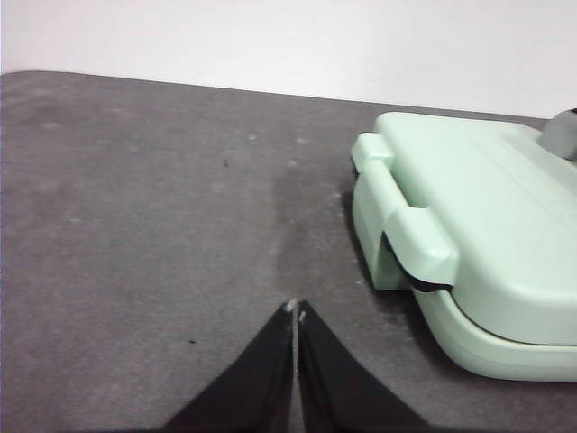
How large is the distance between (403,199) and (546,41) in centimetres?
59.6

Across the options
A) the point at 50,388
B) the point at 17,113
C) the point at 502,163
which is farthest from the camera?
the point at 17,113

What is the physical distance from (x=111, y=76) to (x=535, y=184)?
627 millimetres

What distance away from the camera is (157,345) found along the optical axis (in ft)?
0.81

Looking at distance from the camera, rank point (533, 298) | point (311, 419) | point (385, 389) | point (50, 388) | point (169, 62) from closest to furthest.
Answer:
point (385, 389), point (311, 419), point (533, 298), point (50, 388), point (169, 62)

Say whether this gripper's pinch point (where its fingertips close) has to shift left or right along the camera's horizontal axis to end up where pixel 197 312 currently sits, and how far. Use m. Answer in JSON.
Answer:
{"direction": "left", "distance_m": 0.066}

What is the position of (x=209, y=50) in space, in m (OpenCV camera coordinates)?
(-0.135, -0.262, 0.649)

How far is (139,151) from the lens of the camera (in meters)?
0.45

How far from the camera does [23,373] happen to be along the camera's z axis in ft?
0.73

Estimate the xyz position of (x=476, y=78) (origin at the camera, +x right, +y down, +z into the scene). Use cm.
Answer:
(31.2, -23.9, 70.8)

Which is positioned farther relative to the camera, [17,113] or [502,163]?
[17,113]

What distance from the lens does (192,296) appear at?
284 millimetres

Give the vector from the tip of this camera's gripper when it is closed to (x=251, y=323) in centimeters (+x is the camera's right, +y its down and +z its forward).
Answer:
(-3.0, 4.1, 14.7)

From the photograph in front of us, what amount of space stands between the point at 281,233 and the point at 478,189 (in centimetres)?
16.2

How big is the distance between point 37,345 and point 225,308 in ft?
0.36

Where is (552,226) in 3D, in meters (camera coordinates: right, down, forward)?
(0.149, 0.006, 0.240)

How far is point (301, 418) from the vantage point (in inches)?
8.73

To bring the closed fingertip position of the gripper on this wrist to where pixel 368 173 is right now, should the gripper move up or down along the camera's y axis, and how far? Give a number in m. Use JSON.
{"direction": "up", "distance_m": 0.063}

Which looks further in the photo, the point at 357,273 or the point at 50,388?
the point at 357,273

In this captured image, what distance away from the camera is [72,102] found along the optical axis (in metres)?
0.55

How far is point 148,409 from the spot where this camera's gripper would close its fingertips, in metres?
0.14

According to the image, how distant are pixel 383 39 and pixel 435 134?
1.234ft

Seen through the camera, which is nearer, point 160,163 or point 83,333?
point 83,333

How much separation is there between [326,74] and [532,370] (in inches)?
22.36

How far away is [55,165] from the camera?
406 mm

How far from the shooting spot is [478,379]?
0.25 meters

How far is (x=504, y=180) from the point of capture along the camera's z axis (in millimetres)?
286
